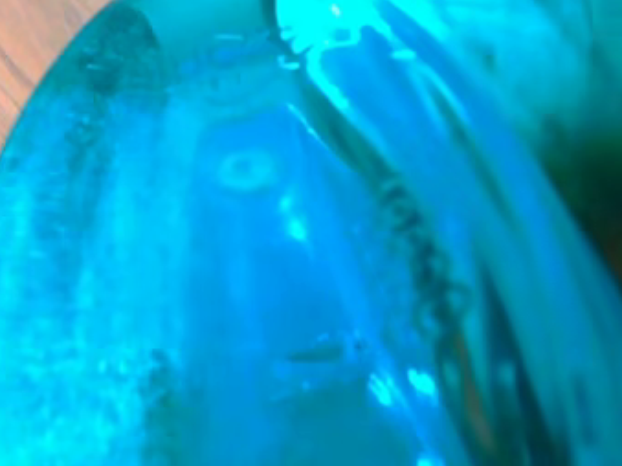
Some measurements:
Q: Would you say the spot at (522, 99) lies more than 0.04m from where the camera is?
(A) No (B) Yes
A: B
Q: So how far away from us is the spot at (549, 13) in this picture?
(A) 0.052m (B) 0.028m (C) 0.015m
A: A
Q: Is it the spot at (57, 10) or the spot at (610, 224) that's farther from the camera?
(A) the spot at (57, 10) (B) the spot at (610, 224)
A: A
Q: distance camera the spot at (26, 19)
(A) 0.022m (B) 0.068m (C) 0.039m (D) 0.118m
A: D
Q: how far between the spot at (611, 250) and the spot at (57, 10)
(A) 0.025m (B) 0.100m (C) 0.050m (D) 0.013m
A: B
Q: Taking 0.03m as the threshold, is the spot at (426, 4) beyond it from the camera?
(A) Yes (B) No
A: A
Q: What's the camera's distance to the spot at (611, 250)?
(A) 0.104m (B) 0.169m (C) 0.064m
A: C
